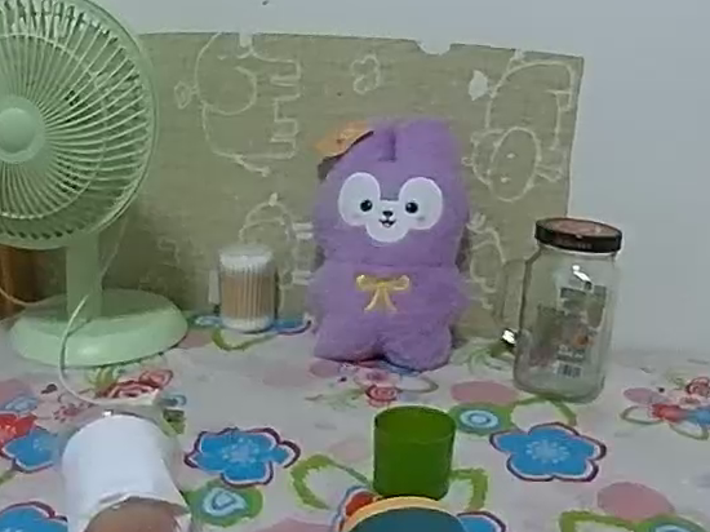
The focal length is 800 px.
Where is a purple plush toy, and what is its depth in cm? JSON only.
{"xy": [390, 204], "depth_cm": 69.3}
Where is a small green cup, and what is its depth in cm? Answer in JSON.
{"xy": [412, 438], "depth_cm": 51.7}
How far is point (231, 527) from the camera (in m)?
0.463
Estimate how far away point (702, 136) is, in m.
0.709
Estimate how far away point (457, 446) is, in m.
0.583
